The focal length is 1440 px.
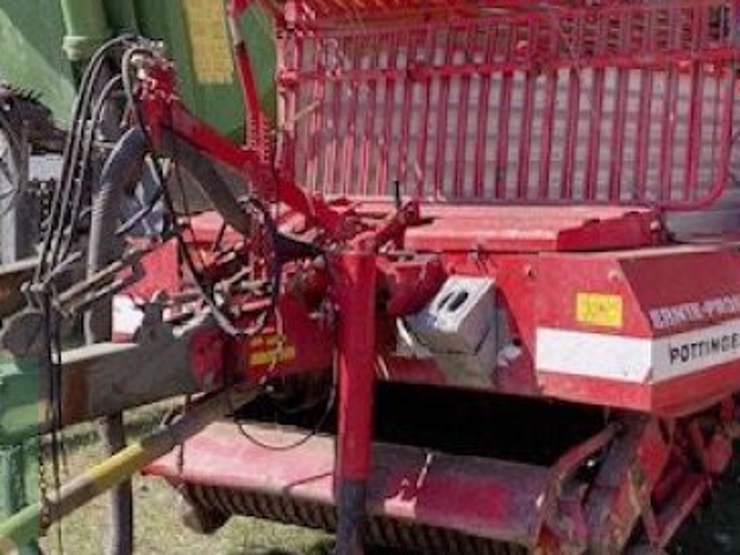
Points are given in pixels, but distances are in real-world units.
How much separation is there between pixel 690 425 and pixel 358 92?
5.57ft

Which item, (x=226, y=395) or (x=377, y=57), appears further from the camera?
(x=377, y=57)

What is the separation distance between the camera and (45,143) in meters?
6.47

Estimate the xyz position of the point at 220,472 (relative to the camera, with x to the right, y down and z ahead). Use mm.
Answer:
(-450, 588, 4387)

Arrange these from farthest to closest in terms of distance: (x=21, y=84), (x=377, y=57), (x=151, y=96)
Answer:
(x=21, y=84)
(x=377, y=57)
(x=151, y=96)

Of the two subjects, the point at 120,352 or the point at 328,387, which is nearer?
the point at 120,352

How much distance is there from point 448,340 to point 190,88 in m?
2.99

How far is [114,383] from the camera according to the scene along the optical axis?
3.41 m

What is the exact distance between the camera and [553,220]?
405 cm

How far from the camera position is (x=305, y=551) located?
195 inches

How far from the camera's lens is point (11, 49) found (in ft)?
22.9

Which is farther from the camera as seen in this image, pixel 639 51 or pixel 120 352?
pixel 639 51

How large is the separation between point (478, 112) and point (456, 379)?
121cm

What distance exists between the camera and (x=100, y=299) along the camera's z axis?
11.4 feet

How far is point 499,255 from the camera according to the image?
12.7 ft

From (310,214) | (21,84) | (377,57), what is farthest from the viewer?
(21,84)

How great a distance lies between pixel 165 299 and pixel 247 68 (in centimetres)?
119

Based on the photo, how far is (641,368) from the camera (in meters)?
3.55

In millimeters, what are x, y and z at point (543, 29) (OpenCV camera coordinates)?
(564, -804, 4638)

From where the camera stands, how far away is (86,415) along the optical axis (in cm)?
335

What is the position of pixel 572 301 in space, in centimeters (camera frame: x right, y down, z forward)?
(52, 6, 368)

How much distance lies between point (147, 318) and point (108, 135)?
1.83ft

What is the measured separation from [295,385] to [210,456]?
0.37 meters
